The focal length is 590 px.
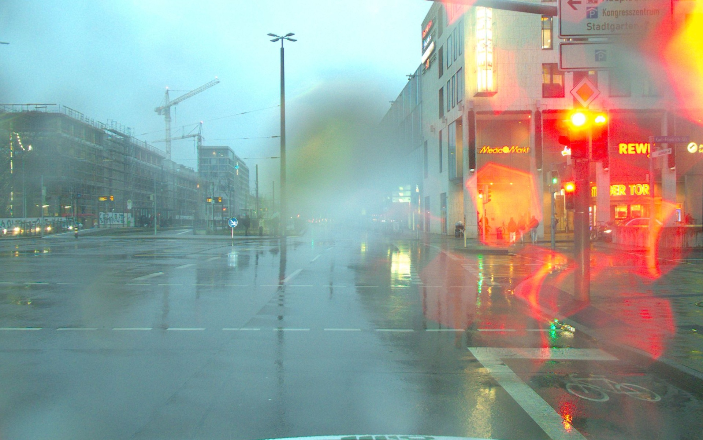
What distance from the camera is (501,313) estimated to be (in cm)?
937

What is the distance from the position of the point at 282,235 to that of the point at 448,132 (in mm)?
16864

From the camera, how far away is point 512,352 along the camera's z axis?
6.81m

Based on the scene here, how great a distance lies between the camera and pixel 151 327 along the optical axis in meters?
7.89

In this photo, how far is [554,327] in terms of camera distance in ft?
27.2

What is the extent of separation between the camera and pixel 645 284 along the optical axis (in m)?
12.6

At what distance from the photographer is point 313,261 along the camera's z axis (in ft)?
62.7

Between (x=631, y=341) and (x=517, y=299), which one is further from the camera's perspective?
(x=517, y=299)

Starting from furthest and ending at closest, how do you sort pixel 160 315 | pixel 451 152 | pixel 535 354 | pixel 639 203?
pixel 451 152, pixel 639 203, pixel 160 315, pixel 535 354

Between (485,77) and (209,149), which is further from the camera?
(209,149)

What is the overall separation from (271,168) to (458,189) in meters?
18.7

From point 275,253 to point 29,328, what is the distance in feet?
120

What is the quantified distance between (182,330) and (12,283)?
665 centimetres

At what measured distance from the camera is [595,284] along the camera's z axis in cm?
1286

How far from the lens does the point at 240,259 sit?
39249 millimetres

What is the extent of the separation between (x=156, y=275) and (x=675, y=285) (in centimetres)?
1161

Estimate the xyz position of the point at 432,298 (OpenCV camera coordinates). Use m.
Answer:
(7.23, 7.48, 56.49)

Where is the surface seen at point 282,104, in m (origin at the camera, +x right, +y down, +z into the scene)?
(-5.83, -8.23, 45.76)

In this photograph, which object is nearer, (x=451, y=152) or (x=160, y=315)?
(x=160, y=315)

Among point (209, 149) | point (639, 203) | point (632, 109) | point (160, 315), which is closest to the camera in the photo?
point (160, 315)

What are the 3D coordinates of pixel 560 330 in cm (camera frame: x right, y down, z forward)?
(278, 149, 810)

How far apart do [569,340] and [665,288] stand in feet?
16.0

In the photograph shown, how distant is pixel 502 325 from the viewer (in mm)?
8394
